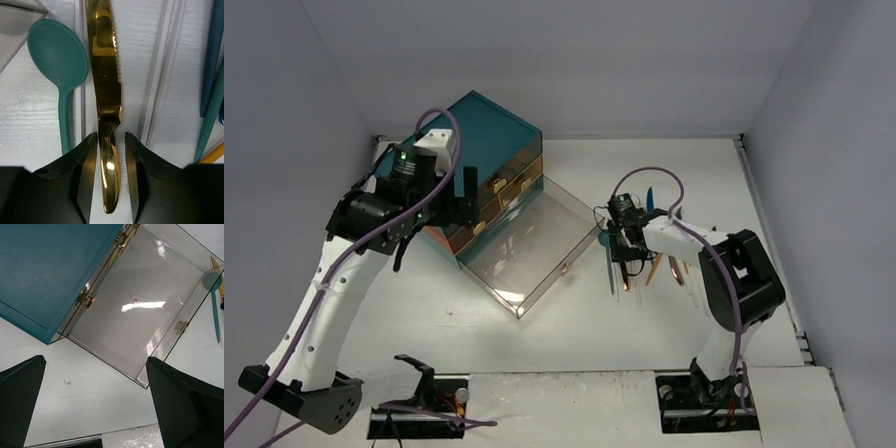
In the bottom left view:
How far forward until the jaws are level with the small gold knob at x=181, y=324?
a) 20.3 centimetres
b) 169.9 centimetres
c) 41.3 centimetres
d) 83.7 centimetres
a
Identify whether the teal chest at x=34, y=266 is left or right of the gripper in the image.
a) left
b) right
a
In gripper-forward terms, how far away is the teal chest at x=34, y=266 from the tips?
a) 15.9 centimetres
b) 10.1 centimetres
b
Which way is the small gold knob at x=181, y=324 from the gripper, left or right?
a) right
b) left
a
